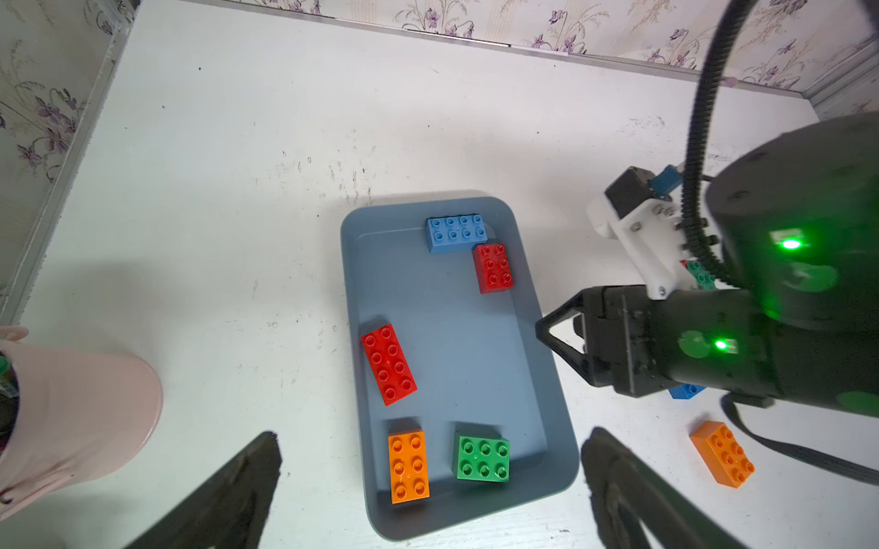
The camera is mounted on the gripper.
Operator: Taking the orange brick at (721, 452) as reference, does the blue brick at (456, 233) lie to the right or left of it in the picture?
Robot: left
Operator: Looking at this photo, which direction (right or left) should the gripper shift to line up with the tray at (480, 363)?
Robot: right
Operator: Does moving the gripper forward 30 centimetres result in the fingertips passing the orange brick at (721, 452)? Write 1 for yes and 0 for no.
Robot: 1
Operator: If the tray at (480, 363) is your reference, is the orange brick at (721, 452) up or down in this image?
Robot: down
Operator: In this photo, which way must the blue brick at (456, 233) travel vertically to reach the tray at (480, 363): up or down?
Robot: down
